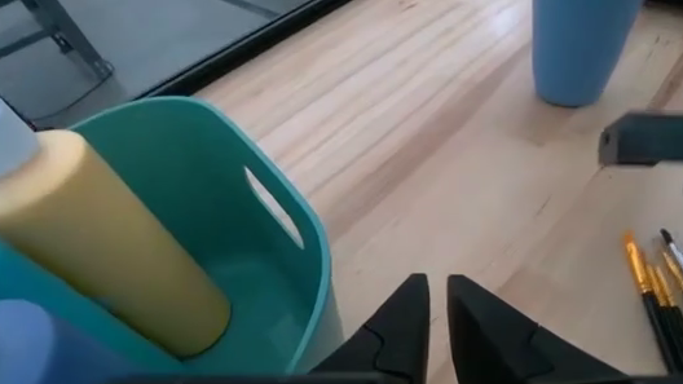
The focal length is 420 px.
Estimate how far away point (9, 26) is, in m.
2.10
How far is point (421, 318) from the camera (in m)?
0.08
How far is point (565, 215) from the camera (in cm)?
28.3
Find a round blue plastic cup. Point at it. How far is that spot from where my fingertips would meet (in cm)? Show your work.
Where the fingertips would meet: at (439, 296), depth ≈ 11.0 cm
Round blue plastic cup: at (582, 14), depth ≈ 28.5 cm
Ahead = object depth - fingertip depth = 28.5 - 11.0 = 17.5 cm
Right of the fingertips ≈ 11.5 cm
Down from the fingertips ≈ -16.2 cm
Total distance = √(ahead² + right² + down²) = √(17.5² + 11.5² + (-16.2)²) = 26.5 cm
